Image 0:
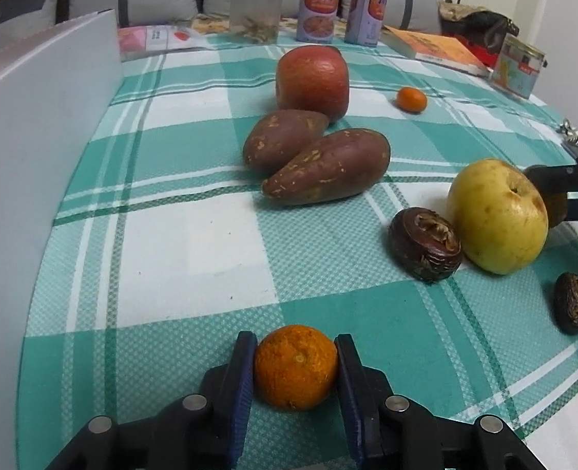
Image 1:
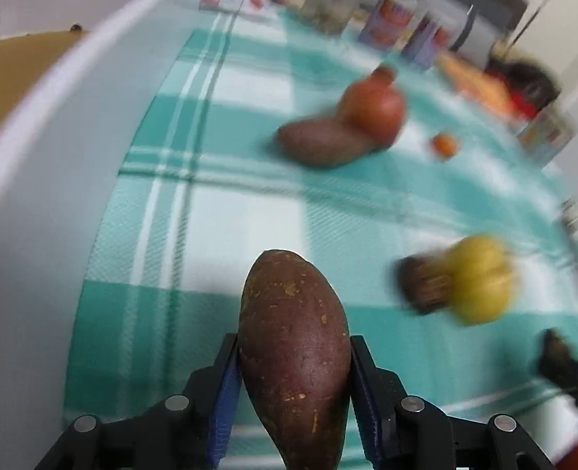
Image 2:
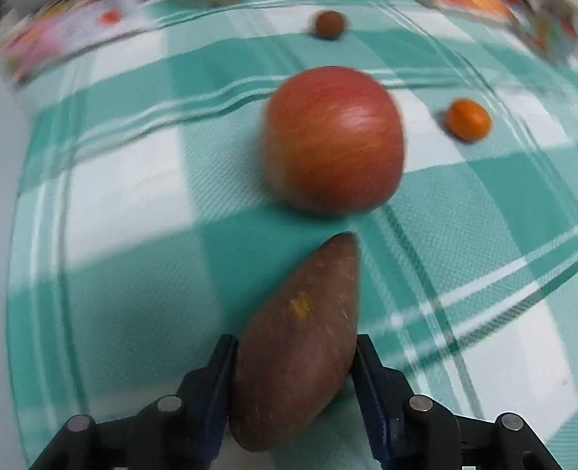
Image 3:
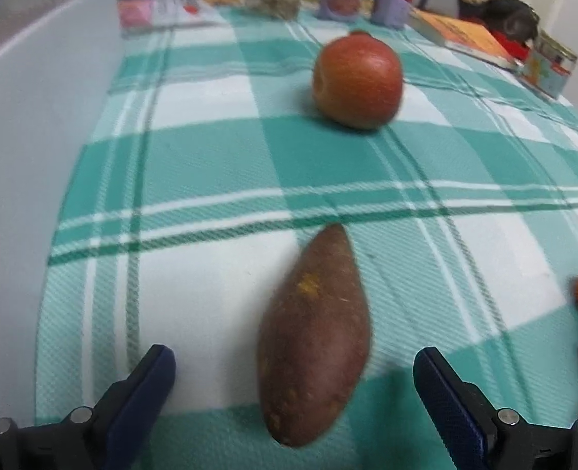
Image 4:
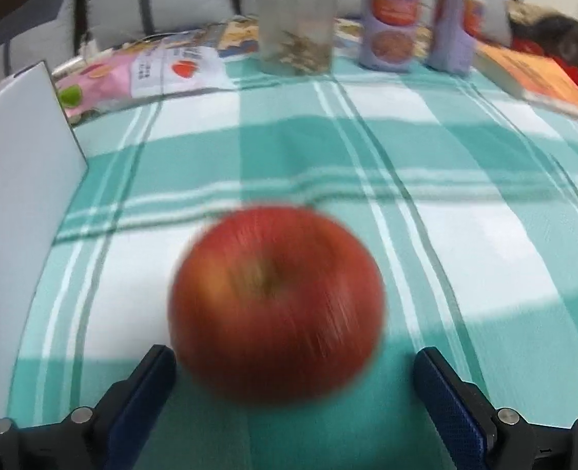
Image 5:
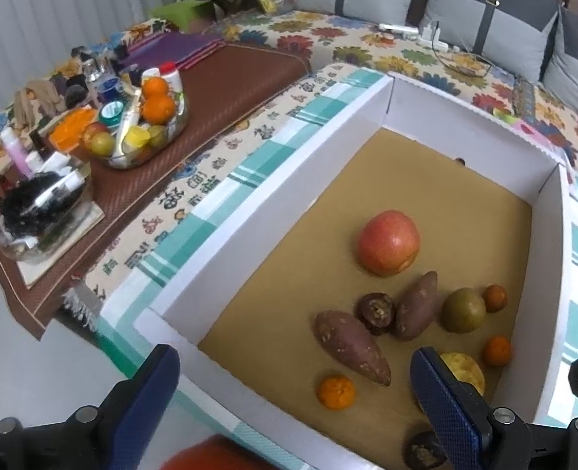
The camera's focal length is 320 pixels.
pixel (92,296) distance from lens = 33.0cm.
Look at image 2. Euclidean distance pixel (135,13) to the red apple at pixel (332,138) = 32.3cm.
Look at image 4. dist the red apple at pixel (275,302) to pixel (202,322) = 2.0cm.
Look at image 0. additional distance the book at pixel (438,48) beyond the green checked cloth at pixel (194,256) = 36.0cm.
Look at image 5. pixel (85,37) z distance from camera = 182.9cm.
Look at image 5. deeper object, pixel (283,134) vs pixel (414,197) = Pixel (283,134).
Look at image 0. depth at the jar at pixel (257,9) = 41.2cm.
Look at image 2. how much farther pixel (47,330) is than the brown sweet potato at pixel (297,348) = 3.0cm.
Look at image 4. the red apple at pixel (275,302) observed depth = 7.5cm.
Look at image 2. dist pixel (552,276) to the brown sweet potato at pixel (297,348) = 17.1cm.
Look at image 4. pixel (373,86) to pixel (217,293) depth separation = 20.5cm.
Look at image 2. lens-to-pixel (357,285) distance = 11.3cm.
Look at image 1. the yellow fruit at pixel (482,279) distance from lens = 19.2cm.
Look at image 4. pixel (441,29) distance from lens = 29.2cm.
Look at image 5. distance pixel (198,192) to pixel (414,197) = 29.5cm.
